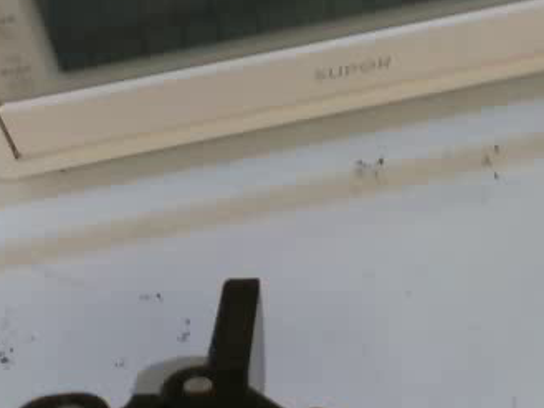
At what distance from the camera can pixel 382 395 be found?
496 mm

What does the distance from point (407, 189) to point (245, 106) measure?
104 millimetres

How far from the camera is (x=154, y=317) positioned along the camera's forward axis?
21.18 inches

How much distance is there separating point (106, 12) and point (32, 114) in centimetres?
7.0

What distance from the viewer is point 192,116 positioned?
56.6cm

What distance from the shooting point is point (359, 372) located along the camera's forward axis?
19.86 inches

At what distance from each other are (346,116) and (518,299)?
16.0cm

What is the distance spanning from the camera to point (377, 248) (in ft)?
1.799

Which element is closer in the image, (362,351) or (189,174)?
(362,351)

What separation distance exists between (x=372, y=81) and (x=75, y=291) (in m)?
0.203

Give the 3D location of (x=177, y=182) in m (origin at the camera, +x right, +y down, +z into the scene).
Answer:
(-0.056, -0.013, 0.594)

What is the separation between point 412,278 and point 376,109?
0.125 metres

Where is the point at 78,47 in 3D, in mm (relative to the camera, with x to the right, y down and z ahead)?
(-102, -83, 528)

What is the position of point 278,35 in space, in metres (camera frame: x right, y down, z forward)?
(0.004, -0.094, 0.551)

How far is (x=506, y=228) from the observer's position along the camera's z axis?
1.795 ft

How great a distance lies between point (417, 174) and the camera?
57.7 centimetres

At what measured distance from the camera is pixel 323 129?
1.987 feet

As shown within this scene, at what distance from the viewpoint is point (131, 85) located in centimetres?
54.2

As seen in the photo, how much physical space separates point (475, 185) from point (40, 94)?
247 mm
